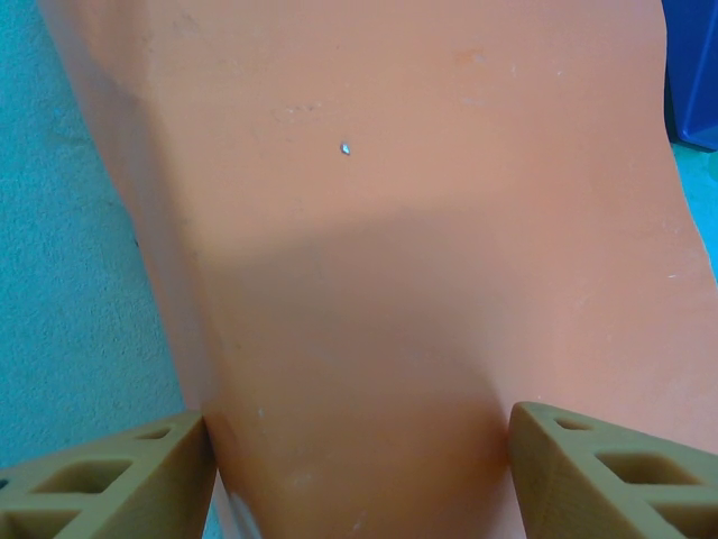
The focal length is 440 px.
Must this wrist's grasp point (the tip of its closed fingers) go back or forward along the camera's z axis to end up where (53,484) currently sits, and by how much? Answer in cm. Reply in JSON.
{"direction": "back", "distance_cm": 2.7}

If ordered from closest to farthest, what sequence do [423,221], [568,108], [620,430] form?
[620,430] < [423,221] < [568,108]

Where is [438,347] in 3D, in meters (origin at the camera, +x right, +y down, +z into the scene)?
(0.018, 0.017, 0.093)

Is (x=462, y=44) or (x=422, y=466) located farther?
(x=462, y=44)

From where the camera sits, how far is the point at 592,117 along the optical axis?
0.12 m

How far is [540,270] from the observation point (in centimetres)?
11.1

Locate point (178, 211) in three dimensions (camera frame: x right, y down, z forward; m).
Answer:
(-0.032, -0.010, 0.080)

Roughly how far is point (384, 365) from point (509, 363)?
0.03 meters

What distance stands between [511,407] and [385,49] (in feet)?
0.29

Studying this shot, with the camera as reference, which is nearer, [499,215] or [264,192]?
[264,192]

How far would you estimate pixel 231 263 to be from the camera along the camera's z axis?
0.08m

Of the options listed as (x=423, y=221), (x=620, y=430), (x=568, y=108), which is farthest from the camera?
(x=568, y=108)

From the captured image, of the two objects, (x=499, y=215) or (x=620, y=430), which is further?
(x=499, y=215)

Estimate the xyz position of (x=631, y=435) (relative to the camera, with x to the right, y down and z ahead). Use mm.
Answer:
(48, 29, 75)

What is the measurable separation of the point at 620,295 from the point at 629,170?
0.04 meters

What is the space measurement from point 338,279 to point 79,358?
0.245 feet

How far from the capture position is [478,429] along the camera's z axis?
0.310 feet

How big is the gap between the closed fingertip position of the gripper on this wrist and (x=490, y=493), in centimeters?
3.2

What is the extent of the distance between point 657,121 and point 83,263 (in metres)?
0.17

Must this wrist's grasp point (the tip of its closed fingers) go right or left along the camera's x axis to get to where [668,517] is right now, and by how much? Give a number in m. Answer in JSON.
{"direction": "right", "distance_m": 0.041}

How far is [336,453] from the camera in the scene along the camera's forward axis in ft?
0.27

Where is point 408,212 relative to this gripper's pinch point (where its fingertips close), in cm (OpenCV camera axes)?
(1.1, -4.6, 0.2)

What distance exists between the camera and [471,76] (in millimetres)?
108

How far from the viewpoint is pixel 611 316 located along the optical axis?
0.396ft

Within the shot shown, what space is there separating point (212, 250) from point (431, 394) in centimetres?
5.2

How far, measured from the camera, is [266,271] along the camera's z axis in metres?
0.08

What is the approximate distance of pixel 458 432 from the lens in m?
0.09
